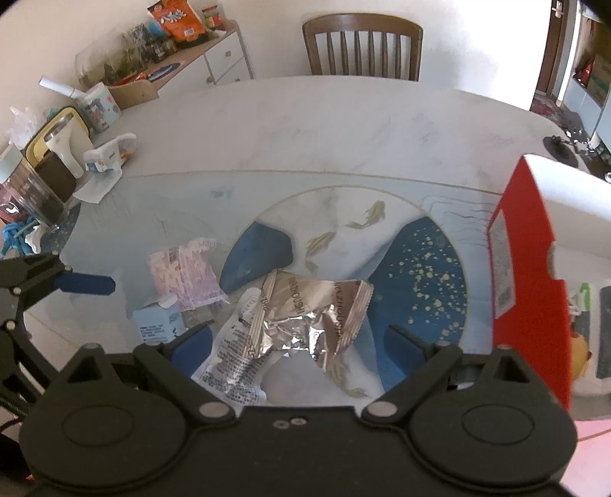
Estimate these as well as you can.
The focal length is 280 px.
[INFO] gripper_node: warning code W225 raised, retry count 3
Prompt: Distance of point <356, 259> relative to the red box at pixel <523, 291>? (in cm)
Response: 15.3

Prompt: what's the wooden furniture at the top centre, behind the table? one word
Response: Chair

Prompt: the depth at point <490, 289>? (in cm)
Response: 22.8

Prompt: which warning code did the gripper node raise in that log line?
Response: The gripper node raised warning code W225.

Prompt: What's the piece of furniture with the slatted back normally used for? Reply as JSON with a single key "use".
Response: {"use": "sitting on"}

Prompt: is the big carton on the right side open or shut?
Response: Open at the top

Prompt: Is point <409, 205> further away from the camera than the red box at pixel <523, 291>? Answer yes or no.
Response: Yes.

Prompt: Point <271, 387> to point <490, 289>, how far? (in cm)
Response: 21.6

